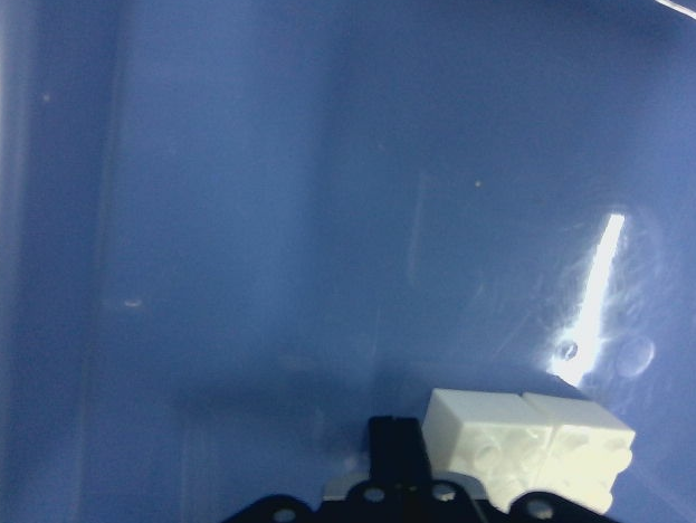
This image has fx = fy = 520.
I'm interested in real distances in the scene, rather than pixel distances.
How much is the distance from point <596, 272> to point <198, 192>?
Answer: Approx. 0.125 meters.
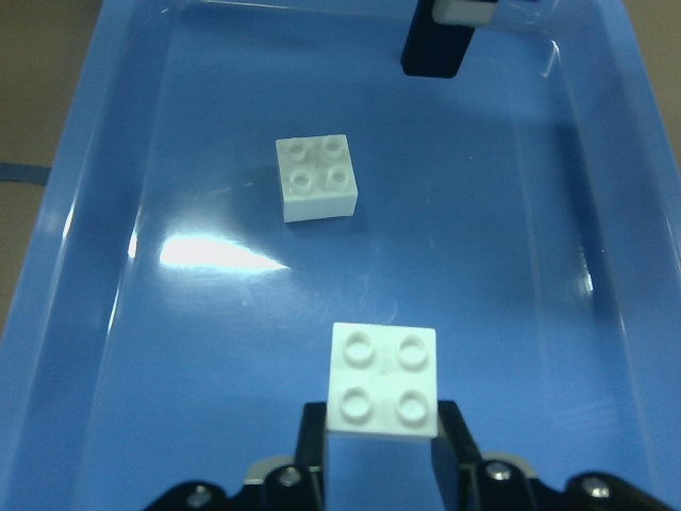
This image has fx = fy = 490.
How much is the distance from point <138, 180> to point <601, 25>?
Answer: Approx. 0.247 meters.
